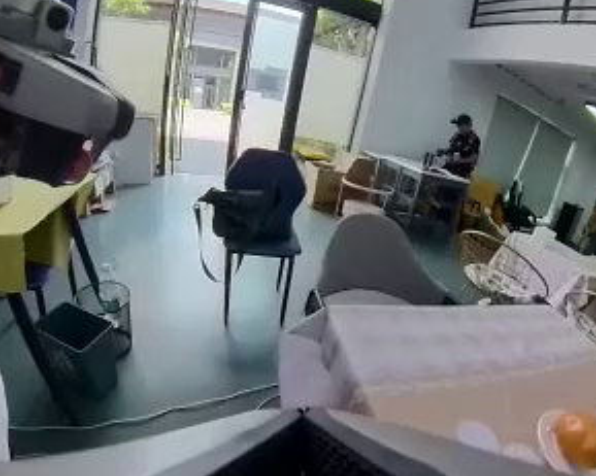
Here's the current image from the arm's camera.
1. Which has the lower depth value, pixel (539,118) or pixel (196,180)?
pixel (196,180)
2. whether pixel (429,369) is farther from the viewer than pixel (561,188)
no
3. Give me the range from the camera to pixel (168,13). Round it. Say it as you would aloud.
three hundred eleven centimetres
4. What's the depth to pixel (254,7)? Round it. Say it as you would aloud.
three hundred thirty-three centimetres
5. Give me the depth of pixel (502,1). Round it. Say it as you would aloud.
three hundred seventeen centimetres
